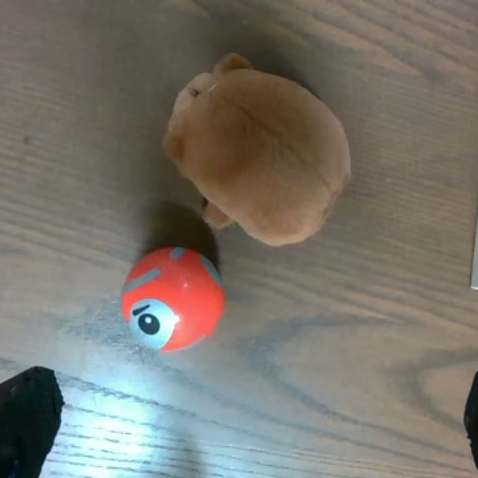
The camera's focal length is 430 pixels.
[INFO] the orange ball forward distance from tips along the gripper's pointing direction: 117 mm
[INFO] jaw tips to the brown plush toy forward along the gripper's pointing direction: 145 mm
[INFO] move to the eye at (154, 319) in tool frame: Left: 52 mm; down: 63 mm; forward: 112 mm
